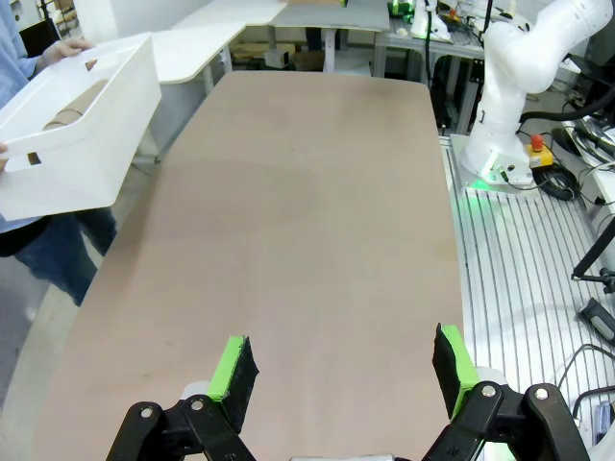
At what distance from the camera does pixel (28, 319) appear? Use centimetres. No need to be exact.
140 centimeters from the camera.

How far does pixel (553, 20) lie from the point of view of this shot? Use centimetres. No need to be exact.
The depth is 48 centimeters.

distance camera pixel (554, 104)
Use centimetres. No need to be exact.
Depth: 242 centimeters.

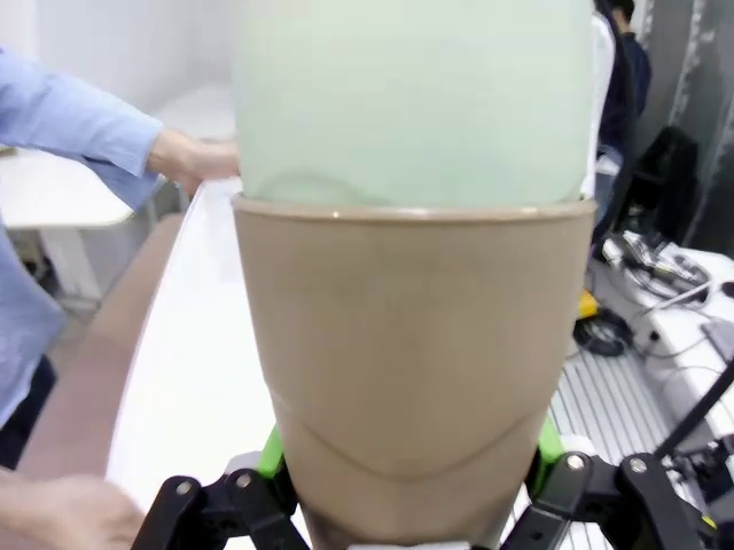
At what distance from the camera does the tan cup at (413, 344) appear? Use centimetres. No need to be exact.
6 centimeters from the camera.

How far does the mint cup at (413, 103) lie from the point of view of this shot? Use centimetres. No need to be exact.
The depth is 6 centimeters.

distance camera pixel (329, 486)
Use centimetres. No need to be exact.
Depth: 8 centimeters.

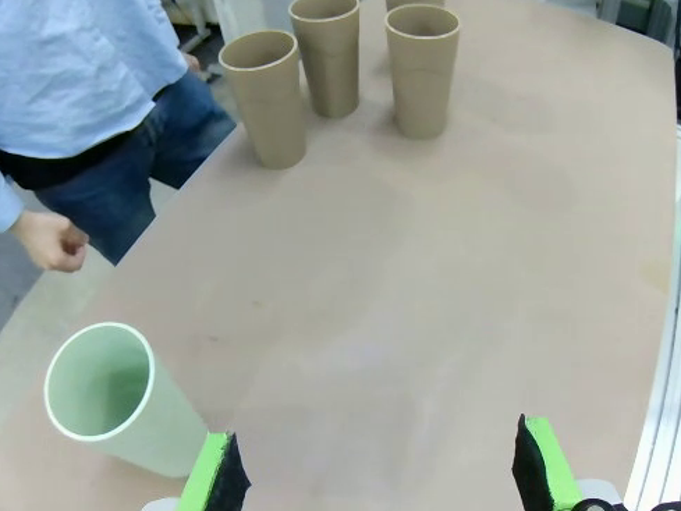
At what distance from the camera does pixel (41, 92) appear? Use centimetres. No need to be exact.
58 centimeters from the camera.

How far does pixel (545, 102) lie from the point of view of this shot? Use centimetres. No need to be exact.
The depth is 69 centimeters.

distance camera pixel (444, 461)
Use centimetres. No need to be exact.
Depth: 41 centimeters.

